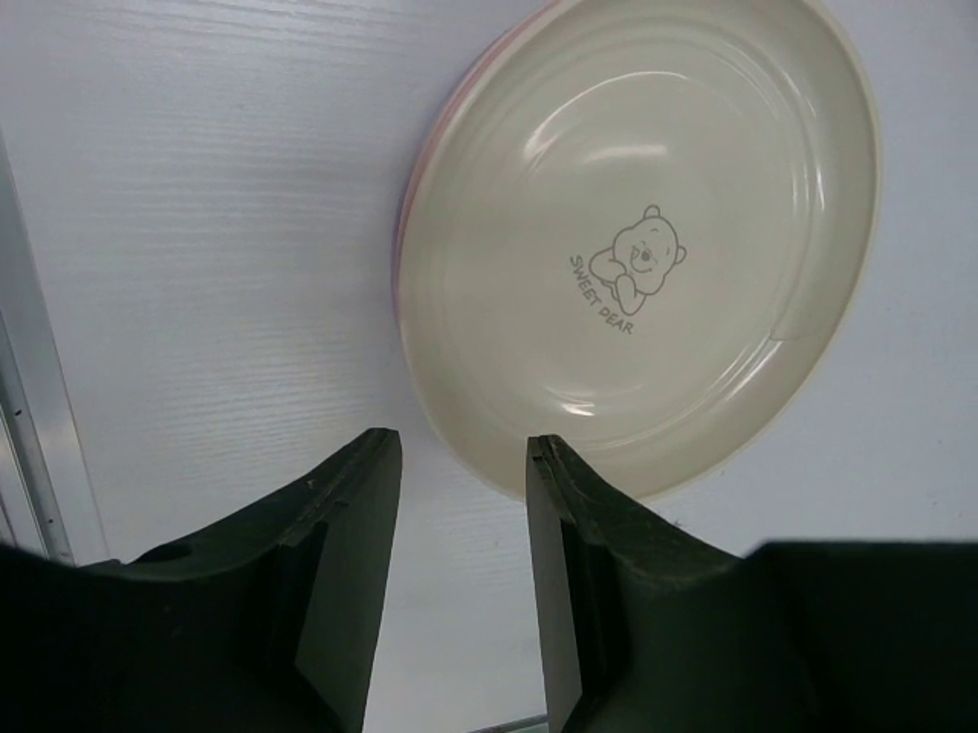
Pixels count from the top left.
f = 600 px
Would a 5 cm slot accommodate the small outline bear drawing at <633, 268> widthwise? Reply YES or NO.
YES
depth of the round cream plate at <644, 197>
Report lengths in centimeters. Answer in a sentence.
Measured from the camera, the round cream plate at <644, 197> is 23.0 cm away.
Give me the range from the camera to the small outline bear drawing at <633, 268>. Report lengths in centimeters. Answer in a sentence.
The distance between the lens and the small outline bear drawing at <633, 268> is 24.2 cm.
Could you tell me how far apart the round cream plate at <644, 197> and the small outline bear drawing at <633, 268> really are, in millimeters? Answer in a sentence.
The real-world distance between the round cream plate at <644, 197> and the small outline bear drawing at <633, 268> is approximately 28 mm.
